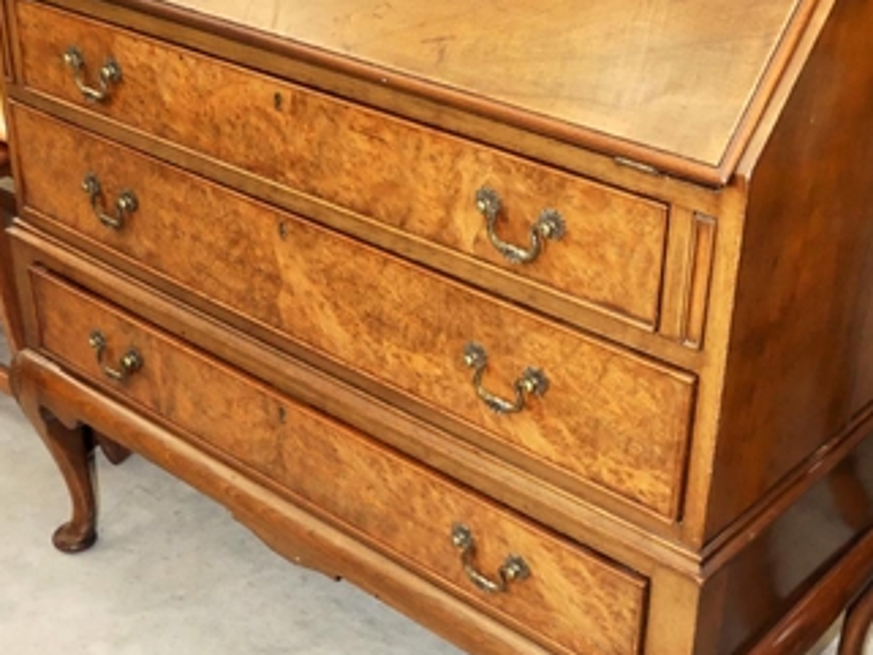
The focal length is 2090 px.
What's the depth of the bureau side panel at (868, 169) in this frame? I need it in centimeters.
around 192.6 cm
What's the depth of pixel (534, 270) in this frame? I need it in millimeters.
around 1904 mm
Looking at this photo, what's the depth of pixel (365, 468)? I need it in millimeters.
around 2190 mm
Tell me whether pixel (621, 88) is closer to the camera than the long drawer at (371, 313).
yes
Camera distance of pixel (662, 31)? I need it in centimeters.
around 179.9 cm
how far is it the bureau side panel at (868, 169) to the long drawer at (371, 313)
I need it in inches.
around 20.3 in
